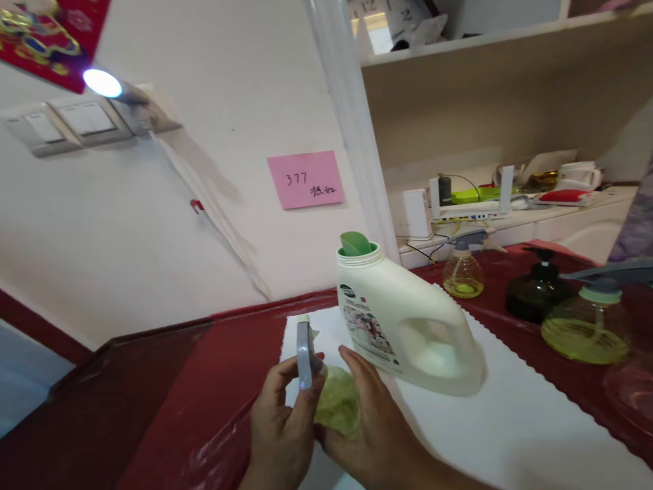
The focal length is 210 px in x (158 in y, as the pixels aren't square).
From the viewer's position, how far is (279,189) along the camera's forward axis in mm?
460

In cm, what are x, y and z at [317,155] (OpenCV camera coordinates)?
(-1.8, -24.0, 43.5)

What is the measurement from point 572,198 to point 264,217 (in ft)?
2.841

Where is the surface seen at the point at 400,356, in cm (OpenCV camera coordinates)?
(9.8, 19.6, 28.4)

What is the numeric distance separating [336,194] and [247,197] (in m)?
0.195

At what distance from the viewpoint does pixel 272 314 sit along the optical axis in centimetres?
56.5

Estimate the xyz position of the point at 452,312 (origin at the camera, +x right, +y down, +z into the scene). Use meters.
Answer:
(0.140, 0.098, 0.235)

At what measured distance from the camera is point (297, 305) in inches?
22.53

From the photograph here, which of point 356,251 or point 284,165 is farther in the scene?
point 284,165

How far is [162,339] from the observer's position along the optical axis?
22.11 inches

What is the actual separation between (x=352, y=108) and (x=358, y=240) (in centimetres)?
35.4

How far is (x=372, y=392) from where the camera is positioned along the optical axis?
0.238 meters

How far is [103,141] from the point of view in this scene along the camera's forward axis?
1.279 ft

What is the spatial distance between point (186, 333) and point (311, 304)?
340 millimetres

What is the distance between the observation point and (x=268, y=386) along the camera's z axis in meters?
0.228

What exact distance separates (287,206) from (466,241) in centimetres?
37.8

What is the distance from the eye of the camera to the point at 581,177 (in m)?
0.653

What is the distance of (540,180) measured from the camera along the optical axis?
806 millimetres

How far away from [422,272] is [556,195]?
1.762ft
